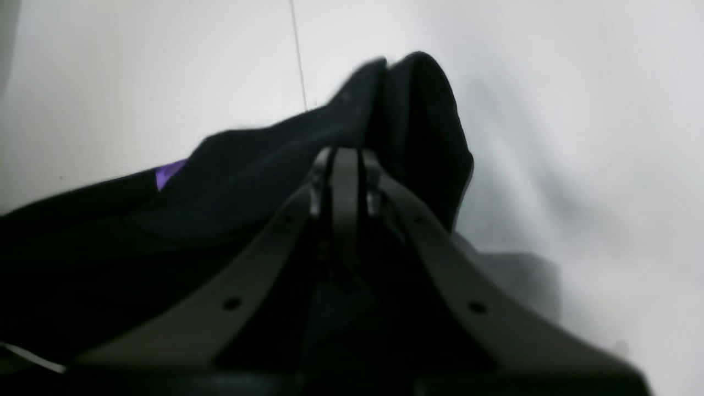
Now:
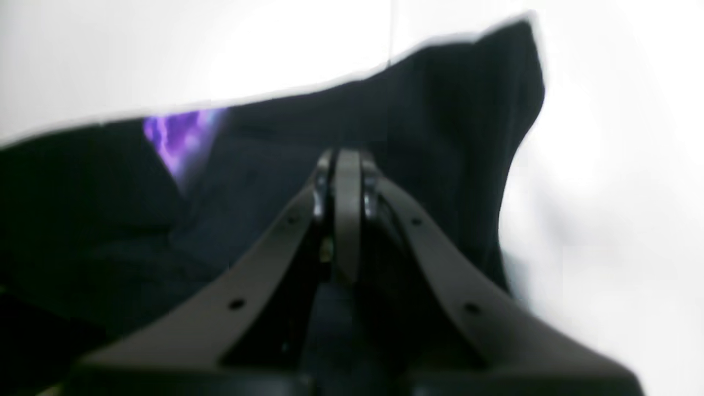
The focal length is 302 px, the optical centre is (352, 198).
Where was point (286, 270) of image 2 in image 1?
on the gripper
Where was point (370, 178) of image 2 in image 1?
on the gripper
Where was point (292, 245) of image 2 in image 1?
on the gripper
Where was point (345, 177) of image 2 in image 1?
moved
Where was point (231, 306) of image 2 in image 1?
on the gripper
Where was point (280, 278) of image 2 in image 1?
on the gripper
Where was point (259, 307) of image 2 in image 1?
on the gripper
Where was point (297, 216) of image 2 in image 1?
on the gripper
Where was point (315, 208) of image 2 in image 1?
on the gripper
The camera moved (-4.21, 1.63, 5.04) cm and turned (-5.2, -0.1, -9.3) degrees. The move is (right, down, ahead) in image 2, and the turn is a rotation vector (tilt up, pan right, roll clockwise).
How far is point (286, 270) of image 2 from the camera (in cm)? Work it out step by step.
Match in image 1: it moves with the camera, so can't triangulate
Estimated depth ≈ 6.9 cm
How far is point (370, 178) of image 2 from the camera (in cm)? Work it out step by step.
Match in image 1: it moves with the camera, so can't triangulate
Estimated depth ≈ 10.0 cm
